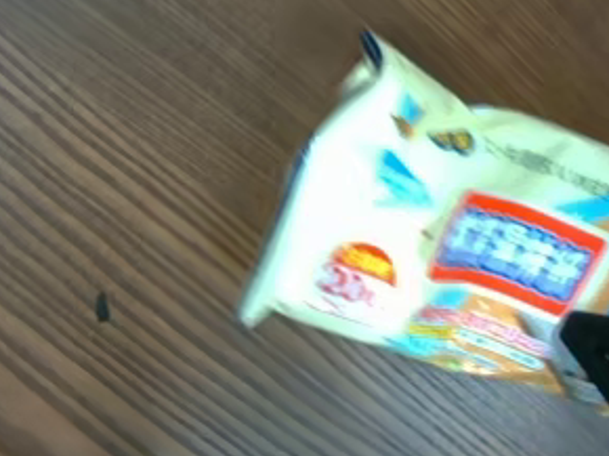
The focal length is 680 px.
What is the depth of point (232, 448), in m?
0.31
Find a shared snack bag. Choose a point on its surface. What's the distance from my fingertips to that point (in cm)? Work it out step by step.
Where the fingertips would meet: at (269, 401), depth ≈ 9.5 cm
Shared snack bag: at (473, 223), depth ≈ 29.9 cm
Forward = object depth − fingertip depth = 29.9 − 9.5 = 20.4 cm
Right of the fingertips ≈ 8.7 cm
Down from the fingertips ≈ -0.6 cm
Distance = √(forward² + right² + down²) = √(20.4² + 8.7² + (-0.6)²) = 22.2 cm
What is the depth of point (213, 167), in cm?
28.9
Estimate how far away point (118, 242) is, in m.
0.28
